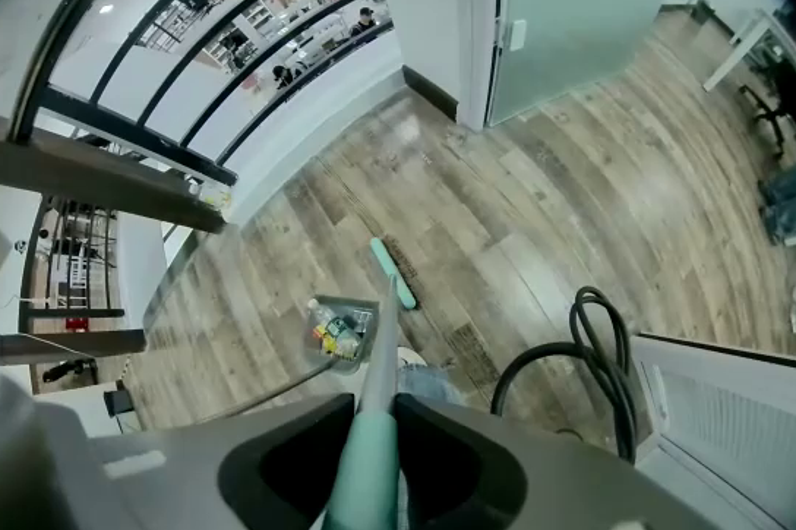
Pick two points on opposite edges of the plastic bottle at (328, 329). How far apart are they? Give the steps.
Physical span ≈ 23.9 cm
Endpoints: (308, 309), (355, 356)
Apparent span = √((355 − 308)² + (356 − 309)²) = 66 px
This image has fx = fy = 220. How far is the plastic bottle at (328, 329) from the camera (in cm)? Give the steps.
Distance = focal length × physical span / apparent span = 220 × 23.9 / 66 = 79.7 cm
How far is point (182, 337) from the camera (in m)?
1.062
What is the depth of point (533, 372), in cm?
57.2
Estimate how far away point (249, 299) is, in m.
0.888
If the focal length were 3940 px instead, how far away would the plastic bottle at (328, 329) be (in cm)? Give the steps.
Distance = focal length × physical span / apparent span = 3940 × 23.9 / 66 = 1426.8 cm
